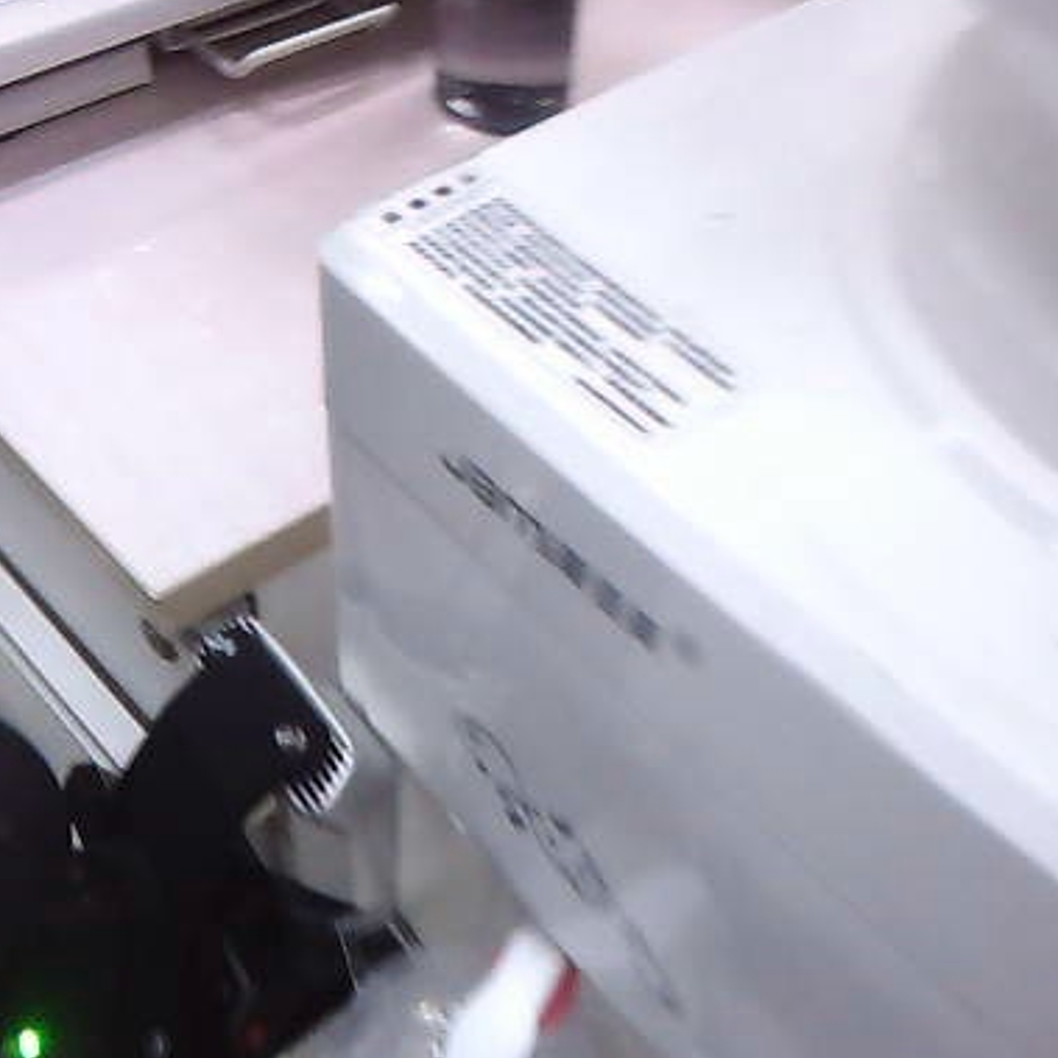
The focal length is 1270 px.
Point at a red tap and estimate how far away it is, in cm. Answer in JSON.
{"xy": [523, 1000], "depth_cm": 32.8}
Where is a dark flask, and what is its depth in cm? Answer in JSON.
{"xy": [503, 32], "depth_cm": 59.4}
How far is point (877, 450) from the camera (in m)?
0.217
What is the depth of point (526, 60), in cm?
60.6
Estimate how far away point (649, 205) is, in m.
0.252
